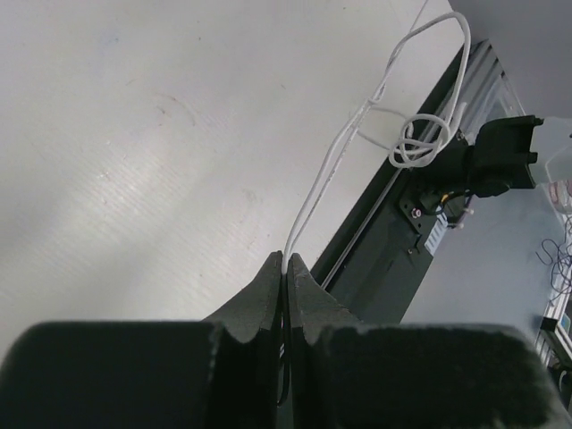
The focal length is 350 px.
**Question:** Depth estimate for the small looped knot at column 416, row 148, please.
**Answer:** 51.4 cm

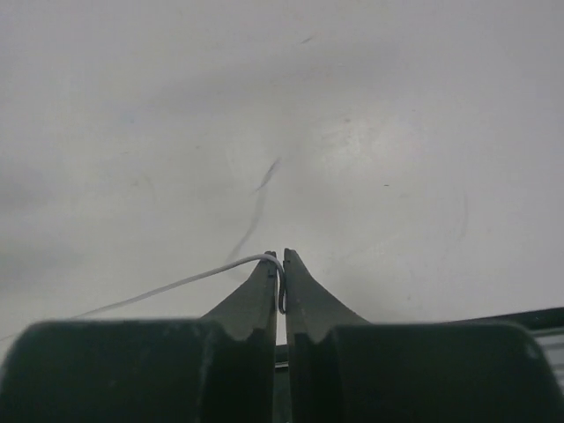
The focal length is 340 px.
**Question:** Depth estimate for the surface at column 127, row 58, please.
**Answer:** 36.1 cm

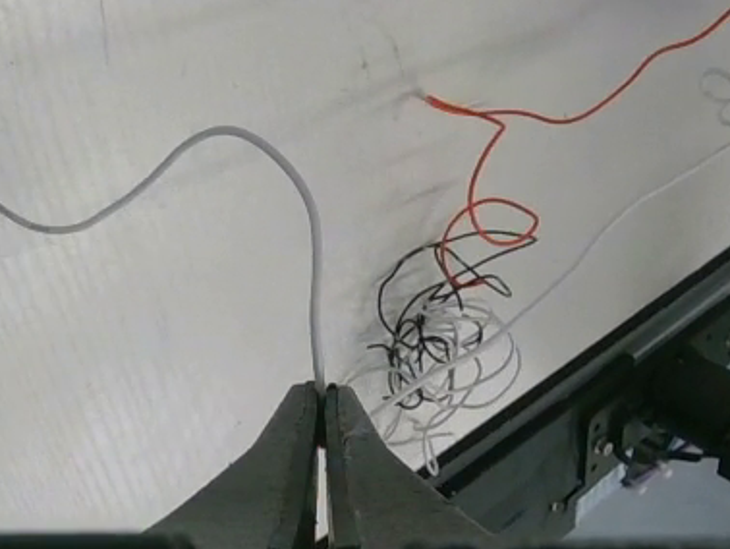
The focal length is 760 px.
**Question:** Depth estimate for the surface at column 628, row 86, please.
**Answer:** 42.3 cm

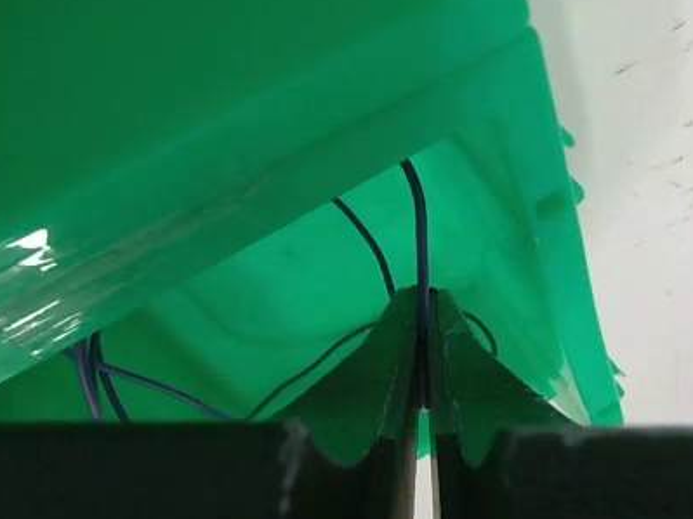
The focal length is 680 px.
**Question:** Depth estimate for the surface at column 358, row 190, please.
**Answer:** 20.1 cm

